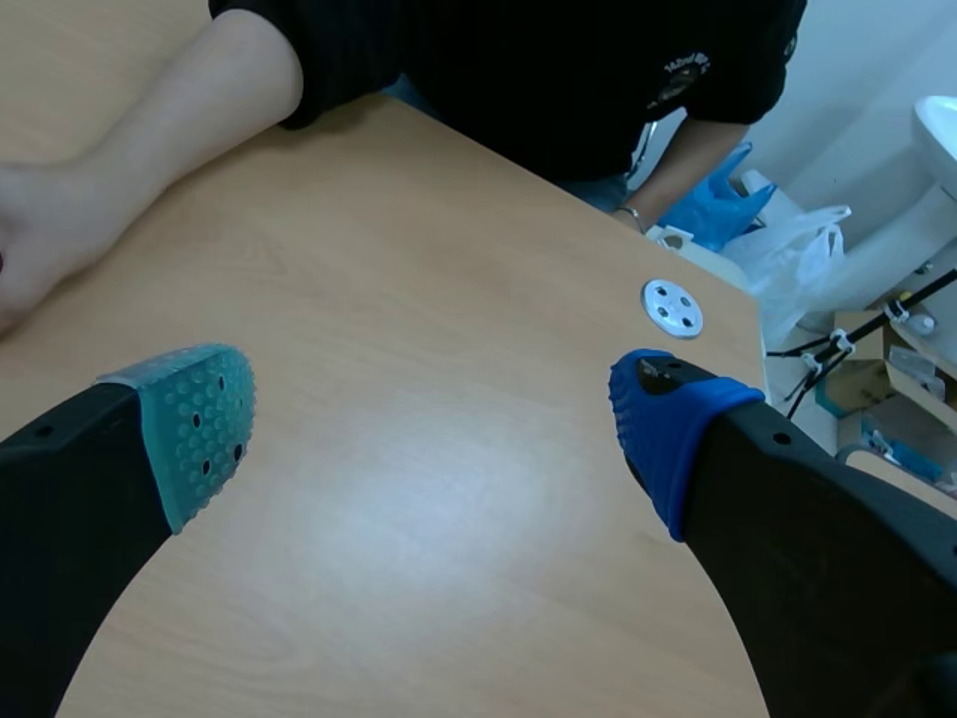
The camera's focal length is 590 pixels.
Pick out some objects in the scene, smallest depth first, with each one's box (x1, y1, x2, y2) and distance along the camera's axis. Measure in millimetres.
- silver metal disc: [641, 280, 704, 340], 610 mm
- white plastic bag: [721, 205, 851, 347], 1681 mm
- blue plastic bag: [658, 142, 776, 251], 1726 mm
- cardboard box: [816, 311, 957, 434], 1790 mm

